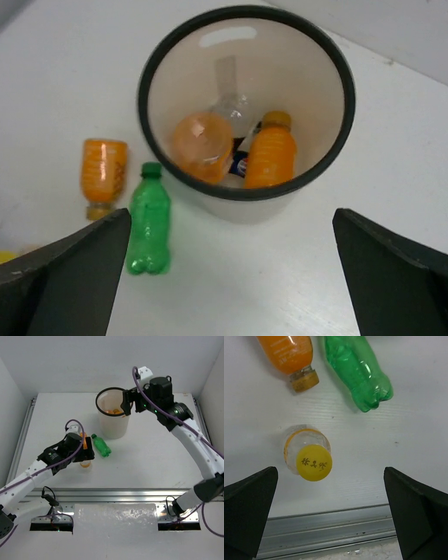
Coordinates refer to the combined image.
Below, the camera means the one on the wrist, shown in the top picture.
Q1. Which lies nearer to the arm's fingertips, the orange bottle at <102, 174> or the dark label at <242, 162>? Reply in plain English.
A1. Given the orange bottle at <102, 174> and the dark label at <242, 162>, the closer one to the gripper is the dark label.

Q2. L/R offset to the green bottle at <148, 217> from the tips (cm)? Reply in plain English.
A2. The arm's lateral step to align the jaws with the green bottle at <148, 217> is 11.7 centimeters to the left.

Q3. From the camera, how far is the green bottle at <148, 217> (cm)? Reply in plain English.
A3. The range from the camera to the green bottle at <148, 217> is 47.2 centimeters.

